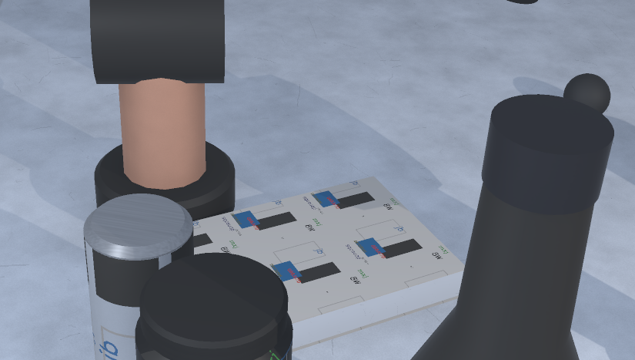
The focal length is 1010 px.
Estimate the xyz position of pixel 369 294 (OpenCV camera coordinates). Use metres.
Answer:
(0.032, 0.071, 0.624)

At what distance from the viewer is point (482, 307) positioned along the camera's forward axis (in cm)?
26.6

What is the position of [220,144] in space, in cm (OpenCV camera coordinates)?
(-7.8, -2.9, 81.3)

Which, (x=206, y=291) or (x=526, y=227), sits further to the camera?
(x=206, y=291)

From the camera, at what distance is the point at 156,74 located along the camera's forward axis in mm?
639

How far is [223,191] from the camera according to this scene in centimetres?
69.9

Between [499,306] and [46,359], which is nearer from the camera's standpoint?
[499,306]

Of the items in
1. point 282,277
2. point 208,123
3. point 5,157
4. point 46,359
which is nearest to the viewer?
point 46,359

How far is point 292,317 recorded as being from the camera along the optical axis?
1.976 ft

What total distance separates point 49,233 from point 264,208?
15.1cm

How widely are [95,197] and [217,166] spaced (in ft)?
0.32

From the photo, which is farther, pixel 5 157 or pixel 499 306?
pixel 5 157

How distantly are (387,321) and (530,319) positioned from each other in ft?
1.26

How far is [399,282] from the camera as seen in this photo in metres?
0.64

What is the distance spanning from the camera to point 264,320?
42.3cm

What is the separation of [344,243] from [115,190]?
0.529ft

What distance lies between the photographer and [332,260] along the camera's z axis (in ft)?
2.14

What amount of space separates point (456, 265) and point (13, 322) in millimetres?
282

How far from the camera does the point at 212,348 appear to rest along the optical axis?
0.41m

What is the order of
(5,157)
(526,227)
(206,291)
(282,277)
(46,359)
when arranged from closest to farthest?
(526,227) → (206,291) → (46,359) → (282,277) → (5,157)

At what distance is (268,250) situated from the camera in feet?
2.16

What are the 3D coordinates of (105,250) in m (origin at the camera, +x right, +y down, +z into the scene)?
(-0.100, 0.033, 0.473)

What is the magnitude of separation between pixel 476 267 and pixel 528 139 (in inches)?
1.63
